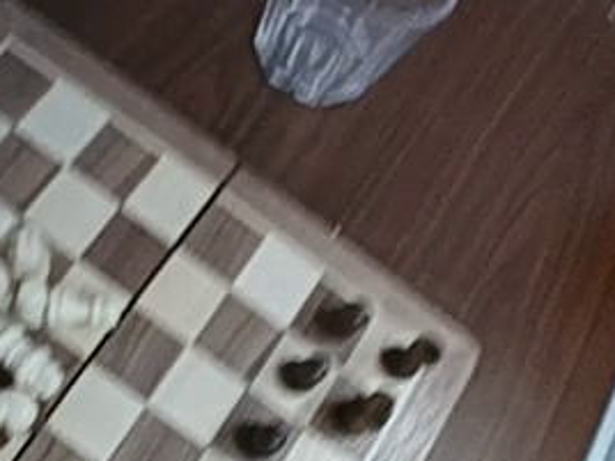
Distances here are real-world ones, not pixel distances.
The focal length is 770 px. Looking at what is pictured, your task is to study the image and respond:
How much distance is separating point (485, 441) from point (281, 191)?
0.527ft

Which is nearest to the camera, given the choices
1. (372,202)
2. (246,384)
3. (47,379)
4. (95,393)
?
(47,379)

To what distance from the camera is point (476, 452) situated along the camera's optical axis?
0.366m

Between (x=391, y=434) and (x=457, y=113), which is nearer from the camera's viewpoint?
(x=391, y=434)

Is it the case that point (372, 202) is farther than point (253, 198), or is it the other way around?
point (372, 202)

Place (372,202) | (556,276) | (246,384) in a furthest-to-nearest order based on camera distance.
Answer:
(556,276)
(372,202)
(246,384)

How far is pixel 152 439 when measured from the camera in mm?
292

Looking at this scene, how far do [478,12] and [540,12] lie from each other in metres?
0.054

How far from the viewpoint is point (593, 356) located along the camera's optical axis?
412mm

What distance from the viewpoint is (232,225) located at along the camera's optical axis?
335 millimetres

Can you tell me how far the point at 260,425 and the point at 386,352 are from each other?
2.70 inches

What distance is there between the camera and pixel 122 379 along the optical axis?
0.296 m

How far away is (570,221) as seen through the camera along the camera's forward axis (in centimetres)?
43.9

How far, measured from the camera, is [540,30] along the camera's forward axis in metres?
0.489

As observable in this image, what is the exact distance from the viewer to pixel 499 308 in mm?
400

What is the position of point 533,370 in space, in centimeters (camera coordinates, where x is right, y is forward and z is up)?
(12.1, 39.5, -7.3)

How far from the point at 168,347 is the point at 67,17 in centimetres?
18.3

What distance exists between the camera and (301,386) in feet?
1.022

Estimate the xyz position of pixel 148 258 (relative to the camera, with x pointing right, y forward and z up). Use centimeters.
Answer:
(-6.6, 31.7, -1.1)

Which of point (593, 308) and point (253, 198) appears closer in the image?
point (253, 198)

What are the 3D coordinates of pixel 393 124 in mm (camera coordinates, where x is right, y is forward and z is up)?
(47, 417, 57)

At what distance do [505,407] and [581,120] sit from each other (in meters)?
0.199
